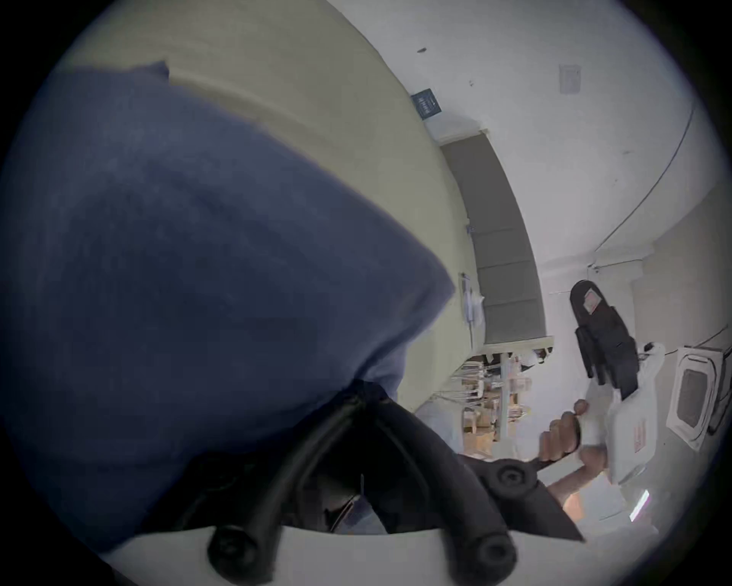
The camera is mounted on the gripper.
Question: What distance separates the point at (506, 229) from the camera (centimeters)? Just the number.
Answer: 80.3

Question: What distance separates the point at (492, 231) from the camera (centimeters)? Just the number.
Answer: 83.4

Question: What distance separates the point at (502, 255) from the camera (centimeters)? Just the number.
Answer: 80.2

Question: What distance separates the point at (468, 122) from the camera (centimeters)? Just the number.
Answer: 89.7

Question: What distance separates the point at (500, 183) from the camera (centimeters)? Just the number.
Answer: 83.3

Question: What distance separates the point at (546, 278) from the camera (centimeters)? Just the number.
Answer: 354.5

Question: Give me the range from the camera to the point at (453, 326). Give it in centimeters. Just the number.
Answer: 50.1

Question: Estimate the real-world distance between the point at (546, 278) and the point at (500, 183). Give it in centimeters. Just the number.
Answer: 418.0

